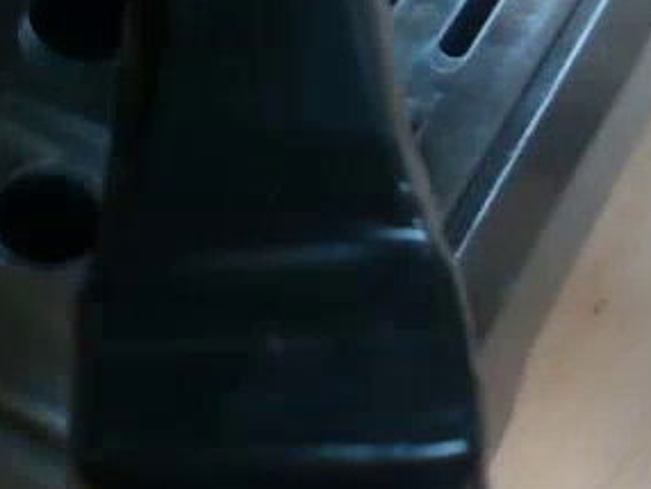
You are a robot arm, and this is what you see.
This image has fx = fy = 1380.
Is the spot at pixel column 595, row 417 more remote from the camera than the spot at pixel column 287, row 39?
Answer:
Yep.
Quick sanity check: the spot at pixel column 429, row 135 more than 500 millimeters out from the camera?
Answer:
Nope.
What depth does the camera see the spot at pixel column 53, row 178 at (millimeters)? Digits only.
Answer:
215
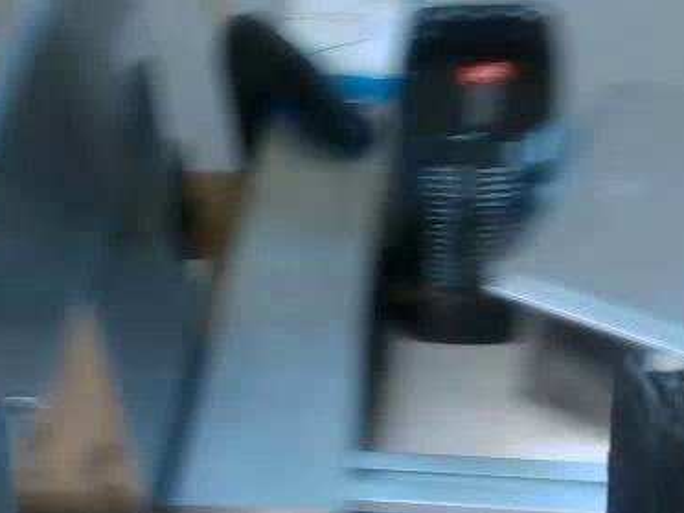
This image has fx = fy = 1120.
Is the blue-and-white box located at column 353, row 11 more remote from the camera than the spot at pixel column 462, row 164?
Answer:
Yep.
Quick sanity check: the spot at pixel column 429, row 247 more than 800 millimeters out from the camera?
Answer:
Nope.
What depth does the camera see the spot at pixel column 72, row 203 at (millimeters)? Digits only.
Answer:
400
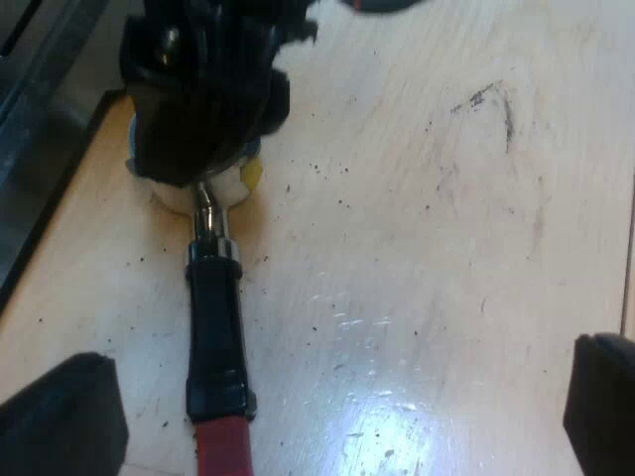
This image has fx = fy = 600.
Is the spot at pixel column 150, row 24 more remote from the camera than the spot at pixel column 405, row 249?
Answer:
Nope.
Quick sanity check: the wooden table located at column 446, row 248 more than 420 millimeters out from the camera?
Answer:
Nope.
What depth does the camera see the spot at pixel column 579, row 158 at (millimeters)? Digits only.
Answer:
328
